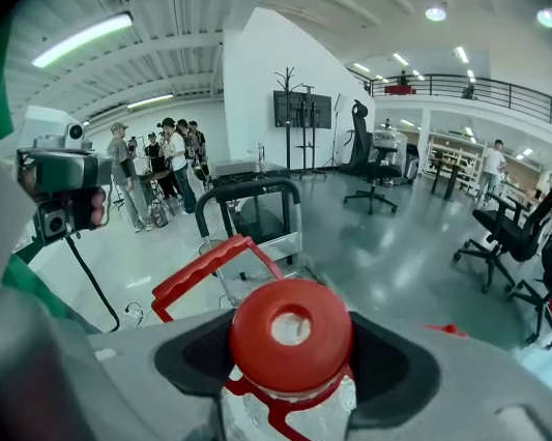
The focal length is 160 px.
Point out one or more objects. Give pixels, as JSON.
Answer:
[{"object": "jug", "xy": [290, 339]}]

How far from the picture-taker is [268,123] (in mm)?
2774

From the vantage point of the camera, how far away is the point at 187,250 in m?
1.714

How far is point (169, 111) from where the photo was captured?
387.6cm

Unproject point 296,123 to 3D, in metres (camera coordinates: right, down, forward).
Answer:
(0.361, -1.866, 2.766)

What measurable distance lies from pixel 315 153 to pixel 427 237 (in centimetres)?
274.5

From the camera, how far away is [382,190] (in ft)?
7.639

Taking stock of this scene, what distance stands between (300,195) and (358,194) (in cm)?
79.1

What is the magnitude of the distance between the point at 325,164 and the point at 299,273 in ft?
10.238

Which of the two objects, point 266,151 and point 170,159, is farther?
point 266,151

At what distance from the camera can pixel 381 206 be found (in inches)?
68.48

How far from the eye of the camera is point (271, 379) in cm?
4.5

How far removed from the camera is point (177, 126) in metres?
2.315

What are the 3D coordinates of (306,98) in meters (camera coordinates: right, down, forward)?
(0.512, -2.328, 2.570)

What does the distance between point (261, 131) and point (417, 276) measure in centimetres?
314.2

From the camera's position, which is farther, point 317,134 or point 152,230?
point 317,134

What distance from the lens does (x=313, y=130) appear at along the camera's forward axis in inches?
111.86

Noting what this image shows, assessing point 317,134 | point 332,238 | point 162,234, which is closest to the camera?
point 332,238
